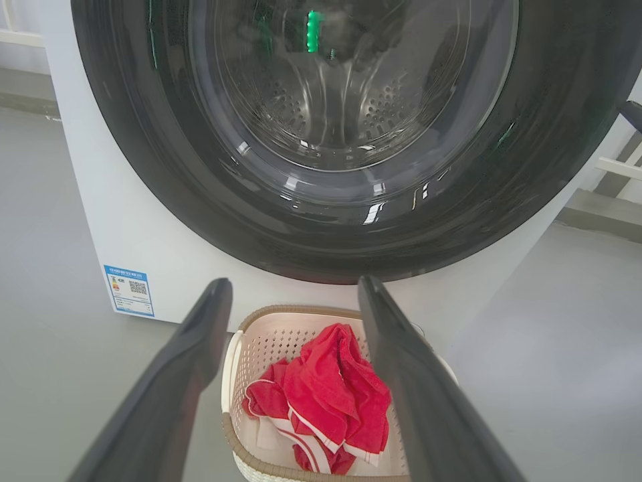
- I'm wondering how far the blue-topped label at (128,291) is from the washing machine door at (134,134).
- about 31.6 centimeters
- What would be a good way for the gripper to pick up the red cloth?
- Pinch a raised fold and lift gently.
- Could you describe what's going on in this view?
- A gripper with two dark fingers is pointed at a white front-loading washing machine with a large dark round door. Below the door, a light-coloured basket holding red and white fabric sits on a grey floor.
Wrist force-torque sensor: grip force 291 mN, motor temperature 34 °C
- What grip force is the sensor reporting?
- 291 mN
- The washing machine door at (134,134) is less than 61 centimeters from camera, true? True or false?
- true
- Tell me whether the spot at pixel (158,208) is closer to the camera than the blue-topped label at (128,291). True or false?
- true
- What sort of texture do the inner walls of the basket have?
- They are dotted with rows of small holes.
- Camera distance of the spot at pixel (192,53)?
- about 34.0 centimeters
